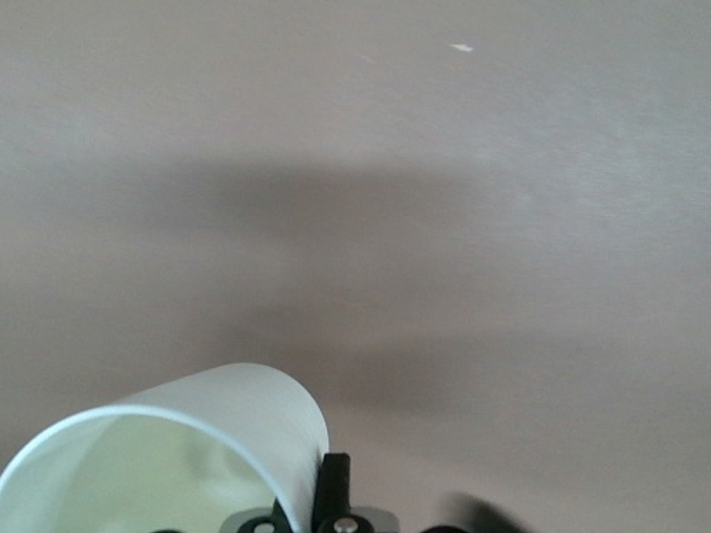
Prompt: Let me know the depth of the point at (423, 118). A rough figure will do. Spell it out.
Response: Twenty-four centimetres

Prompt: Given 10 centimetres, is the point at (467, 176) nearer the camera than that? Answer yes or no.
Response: No

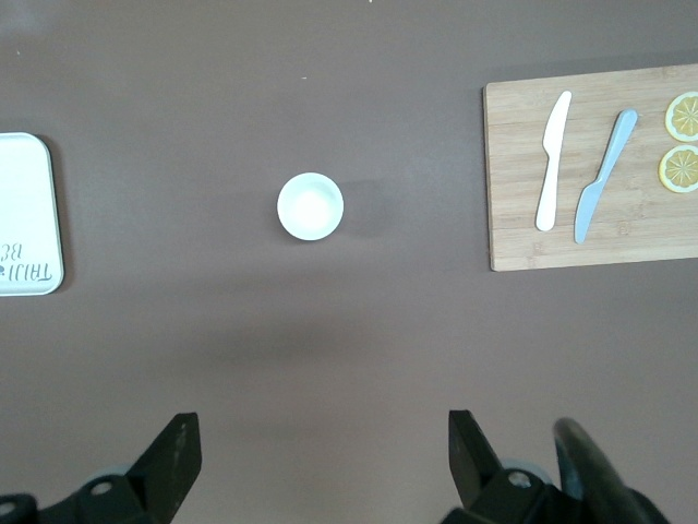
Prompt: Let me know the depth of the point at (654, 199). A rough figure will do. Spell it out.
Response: Fifty-three centimetres

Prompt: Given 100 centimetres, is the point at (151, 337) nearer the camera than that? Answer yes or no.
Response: Yes

